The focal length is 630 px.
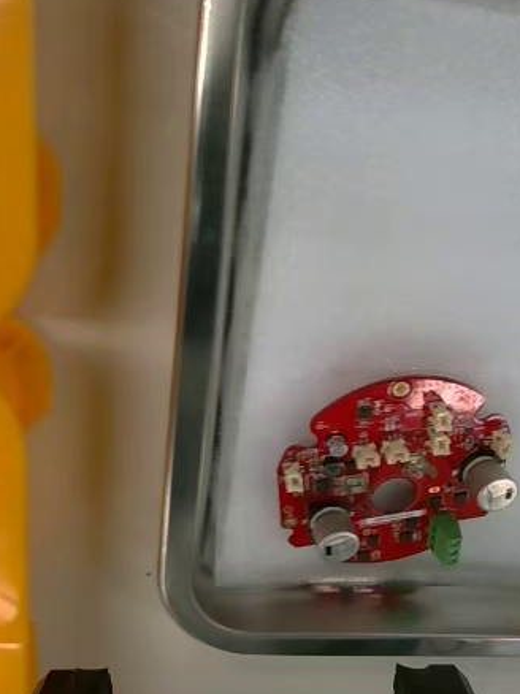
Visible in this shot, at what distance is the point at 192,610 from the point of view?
22.8 cm

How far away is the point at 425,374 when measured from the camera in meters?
0.238

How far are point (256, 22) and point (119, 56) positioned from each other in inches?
1.73

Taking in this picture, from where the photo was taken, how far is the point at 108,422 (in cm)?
23.4

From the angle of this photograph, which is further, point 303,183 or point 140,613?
point 140,613

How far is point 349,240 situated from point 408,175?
29 mm

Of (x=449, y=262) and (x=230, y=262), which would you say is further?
(x=449, y=262)

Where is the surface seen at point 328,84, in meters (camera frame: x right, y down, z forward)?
(0.022, -0.083, 0.203)

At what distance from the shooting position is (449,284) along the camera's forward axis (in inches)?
8.97

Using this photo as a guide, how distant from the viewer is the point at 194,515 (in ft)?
0.712

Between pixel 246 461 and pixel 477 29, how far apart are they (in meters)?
0.166

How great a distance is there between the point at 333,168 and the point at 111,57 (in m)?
0.077

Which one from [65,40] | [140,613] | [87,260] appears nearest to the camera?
[65,40]

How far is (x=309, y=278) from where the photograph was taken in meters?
0.221

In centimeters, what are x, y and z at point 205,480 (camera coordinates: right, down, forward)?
(-1.9, 4.7, 21.5)

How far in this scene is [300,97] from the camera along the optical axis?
20.3 cm

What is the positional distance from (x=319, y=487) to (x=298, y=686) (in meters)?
0.123

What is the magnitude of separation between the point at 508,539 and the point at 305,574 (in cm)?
9.1

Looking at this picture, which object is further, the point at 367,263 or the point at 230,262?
the point at 367,263

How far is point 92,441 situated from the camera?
0.236m

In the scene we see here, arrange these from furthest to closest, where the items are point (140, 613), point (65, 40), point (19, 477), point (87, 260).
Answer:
point (140, 613) → point (87, 260) → point (65, 40) → point (19, 477)

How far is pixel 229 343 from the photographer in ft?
0.729

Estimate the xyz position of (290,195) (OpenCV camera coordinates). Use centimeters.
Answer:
(1.0, -5.0, 21.2)
